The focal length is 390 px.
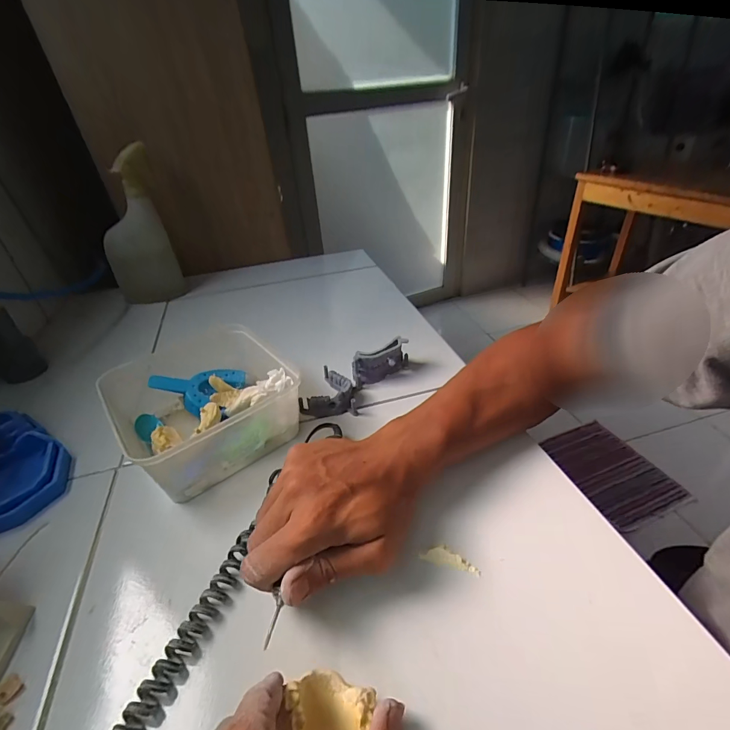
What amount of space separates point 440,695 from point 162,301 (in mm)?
695

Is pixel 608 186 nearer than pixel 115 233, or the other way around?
pixel 115 233

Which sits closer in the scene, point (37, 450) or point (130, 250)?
point (37, 450)

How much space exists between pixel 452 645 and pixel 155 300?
0.690 meters

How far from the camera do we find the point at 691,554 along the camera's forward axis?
57.6 centimetres

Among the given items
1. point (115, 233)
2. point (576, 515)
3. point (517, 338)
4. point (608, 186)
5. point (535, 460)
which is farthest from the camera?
point (608, 186)

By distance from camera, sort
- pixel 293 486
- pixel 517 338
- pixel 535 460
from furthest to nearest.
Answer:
pixel 517 338
pixel 535 460
pixel 293 486

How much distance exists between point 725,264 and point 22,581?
55.4 cm

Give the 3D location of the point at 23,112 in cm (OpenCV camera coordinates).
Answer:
(-48.3, -35.7, 55.1)

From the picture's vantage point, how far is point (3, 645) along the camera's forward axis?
0.850 feet

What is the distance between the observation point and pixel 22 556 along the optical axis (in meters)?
0.316

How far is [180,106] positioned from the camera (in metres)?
0.620

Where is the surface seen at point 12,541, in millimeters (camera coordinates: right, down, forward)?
(-294, 148, 326)

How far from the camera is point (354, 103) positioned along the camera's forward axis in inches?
55.27

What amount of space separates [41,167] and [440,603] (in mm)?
791

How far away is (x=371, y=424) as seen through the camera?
16.65 inches

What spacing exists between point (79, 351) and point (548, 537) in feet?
2.502

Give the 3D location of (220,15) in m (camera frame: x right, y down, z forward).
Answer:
(-0.194, -0.470, 0.525)

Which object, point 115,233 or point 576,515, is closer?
point 576,515

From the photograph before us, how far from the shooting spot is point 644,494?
3.725ft

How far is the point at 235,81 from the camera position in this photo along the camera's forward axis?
0.583 metres

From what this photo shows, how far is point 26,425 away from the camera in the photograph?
404 millimetres

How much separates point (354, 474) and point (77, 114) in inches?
26.92
